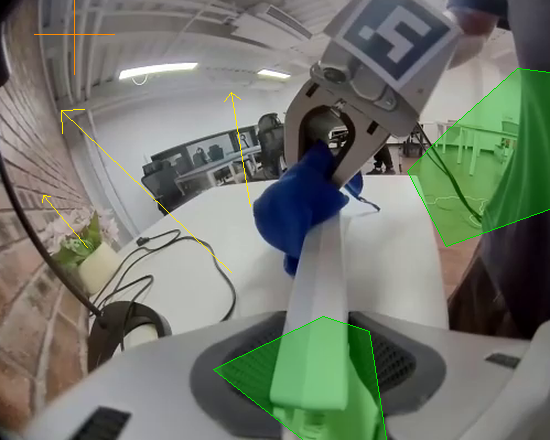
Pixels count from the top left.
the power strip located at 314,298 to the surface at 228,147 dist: 4800 mm
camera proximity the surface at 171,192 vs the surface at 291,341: the surface at 291,341
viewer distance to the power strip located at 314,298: 94 mm
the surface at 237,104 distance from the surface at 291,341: 5432 mm
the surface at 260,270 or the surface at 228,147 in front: the surface at 260,270
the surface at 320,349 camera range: 68 mm
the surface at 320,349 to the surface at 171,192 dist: 3205 mm
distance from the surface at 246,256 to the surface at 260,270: 44 mm
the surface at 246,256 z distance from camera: 240 mm
